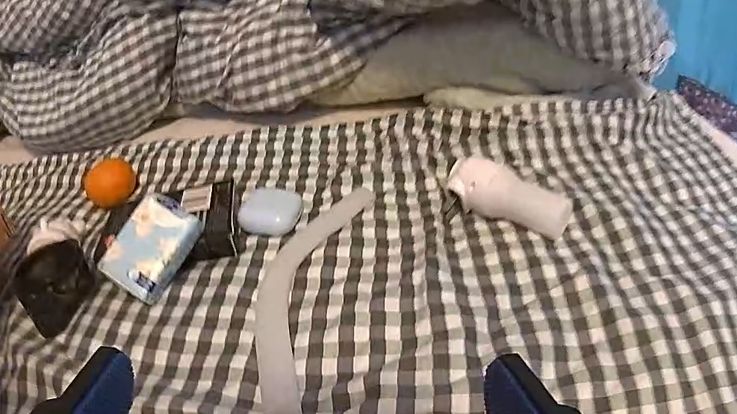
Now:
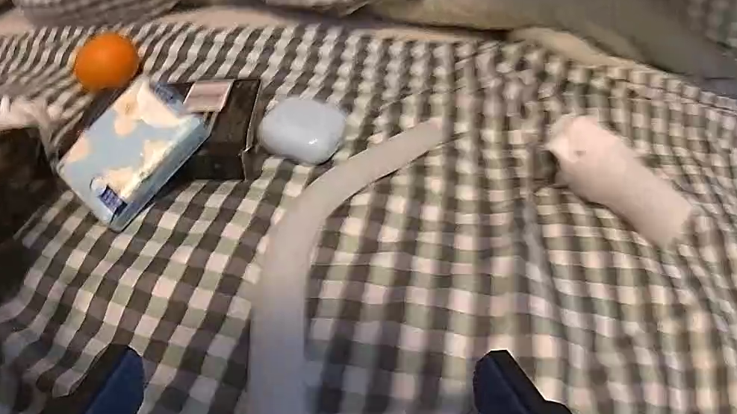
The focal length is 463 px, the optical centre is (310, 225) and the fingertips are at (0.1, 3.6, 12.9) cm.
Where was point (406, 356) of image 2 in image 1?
[360, 345]
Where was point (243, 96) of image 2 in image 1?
[223, 195]
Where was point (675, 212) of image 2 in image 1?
[553, 211]
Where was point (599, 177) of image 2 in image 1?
[490, 200]
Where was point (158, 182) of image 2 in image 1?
[175, 266]
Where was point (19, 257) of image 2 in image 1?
[81, 334]
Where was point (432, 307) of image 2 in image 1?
[374, 312]
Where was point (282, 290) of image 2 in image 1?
[271, 319]
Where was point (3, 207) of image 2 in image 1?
[59, 301]
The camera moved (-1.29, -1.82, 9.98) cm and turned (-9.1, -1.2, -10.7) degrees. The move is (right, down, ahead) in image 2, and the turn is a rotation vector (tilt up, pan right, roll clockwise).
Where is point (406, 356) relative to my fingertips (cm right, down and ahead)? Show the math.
In image 1: (360, 345)
Lens distortion: small
Without the rotation = (360, 345) rotated by (9.1, 1.2, 10.7) degrees = (352, 277)
Disparity in y = 277 − 356 = -79 px
Pixels from centre = 277 − 225 = 52 px
Depth = (focal length × move down − pixels from centre × move ahead) / disparity = (463 × (-1.82) − 52 × 9.98) / (-79) = (-842.66 − 518.96) / (-79) = -1361.62 / (-79) = 17.2 cm
Right of the camera ≈ 3.7 cm
Down from the camera ≈ 5.1 cm
From the fingertips = (right, down, depth) − fingertips = (3.7, 5.1, 17.2) − (0.1, 3.6, 12.9) = (3.6, 1.5, 4.3) cm
Is that point where the fingertips would close? no
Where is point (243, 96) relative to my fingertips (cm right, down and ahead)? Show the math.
In image 1: (223, 195)
Lens distortion: small
Without the rotation = (223, 195) rotated by (9.1, 1.2, 10.7) degrees = (245, 105)
Disparity in y = 105 − 96 = 9 px, too small to triangulate
Depth by eye ≈ 27.2 cm
Right of the camera ≈ -4.1 cm
Down from the camera ≈ -7.8 cm
From the fingertips = (right, down, depth) − fingertips = (-4.1, -7.8, 27.2) − (0.1, 3.6, 12.9) = (-4.2, -11.4, 14.3) cm
Is that point where the fingertips would close? no
